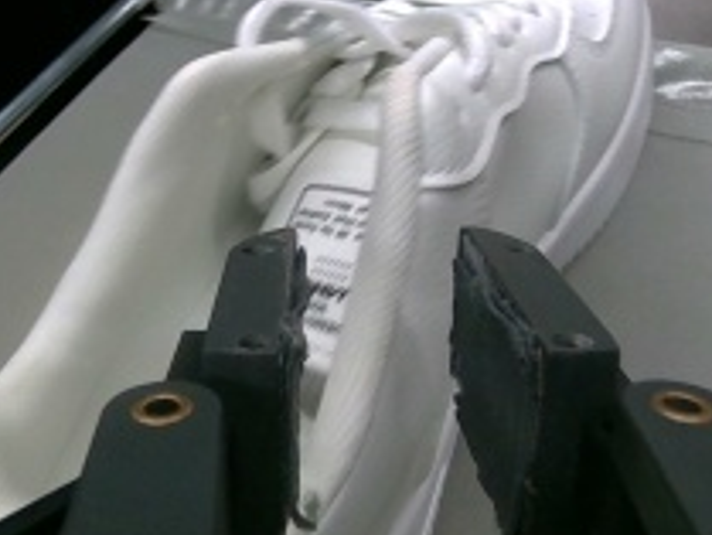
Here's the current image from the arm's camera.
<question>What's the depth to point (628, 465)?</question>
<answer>6.7 cm or so.</answer>
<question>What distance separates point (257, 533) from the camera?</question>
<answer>Close to 7.8 cm.</answer>
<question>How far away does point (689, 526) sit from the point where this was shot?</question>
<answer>It's 5.6 cm away.</answer>
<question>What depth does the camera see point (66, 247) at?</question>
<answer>28.5 cm.</answer>
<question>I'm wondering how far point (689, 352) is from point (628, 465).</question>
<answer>About 15.4 cm apart.</answer>
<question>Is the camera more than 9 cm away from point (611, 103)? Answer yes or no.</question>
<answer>Yes</answer>
